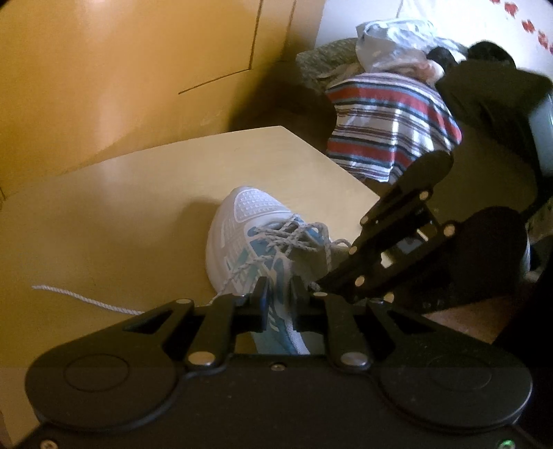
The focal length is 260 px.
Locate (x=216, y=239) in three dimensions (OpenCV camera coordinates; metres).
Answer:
(-0.063, 0.017, 0.260)

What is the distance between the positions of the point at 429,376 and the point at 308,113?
1.41 meters

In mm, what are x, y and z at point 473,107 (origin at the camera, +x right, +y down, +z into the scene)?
(106, -62, 99)

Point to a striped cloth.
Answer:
(387, 131)

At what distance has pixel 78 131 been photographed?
31.8 centimetres

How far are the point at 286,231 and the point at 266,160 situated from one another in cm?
27.5

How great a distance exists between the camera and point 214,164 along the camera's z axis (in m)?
0.43

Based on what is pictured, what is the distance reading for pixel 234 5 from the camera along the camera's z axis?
0.50 m

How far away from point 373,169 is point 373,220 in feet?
1.66

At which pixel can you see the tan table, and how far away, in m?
[138, 207], 0.321 m

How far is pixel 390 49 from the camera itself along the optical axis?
1.983ft

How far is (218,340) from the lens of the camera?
68 mm

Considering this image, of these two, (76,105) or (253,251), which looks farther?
(76,105)

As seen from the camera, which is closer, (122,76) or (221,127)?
(122,76)

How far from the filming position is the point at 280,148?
51.6cm

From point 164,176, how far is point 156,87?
0.22 meters

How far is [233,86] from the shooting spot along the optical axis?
0.73 meters

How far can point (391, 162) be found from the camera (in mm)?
613

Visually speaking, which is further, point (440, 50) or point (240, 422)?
point (440, 50)
